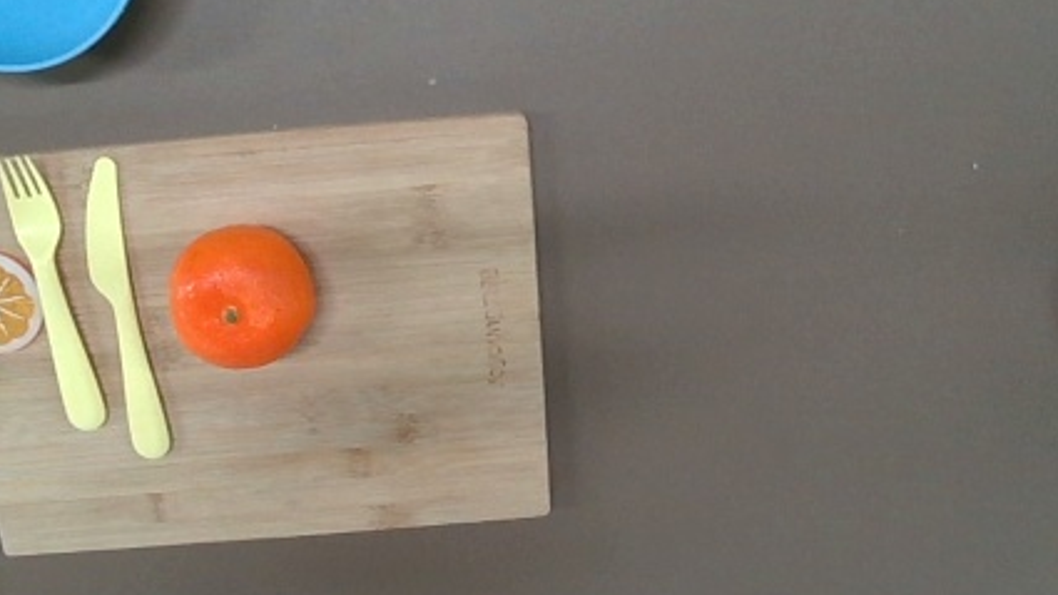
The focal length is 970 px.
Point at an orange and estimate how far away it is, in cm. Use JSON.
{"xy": [245, 299], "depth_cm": 48.1}
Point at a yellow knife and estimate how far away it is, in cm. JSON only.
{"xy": [105, 232], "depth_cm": 52.8}
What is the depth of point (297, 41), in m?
0.518
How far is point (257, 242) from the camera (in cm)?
49.6
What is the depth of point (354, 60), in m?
0.521
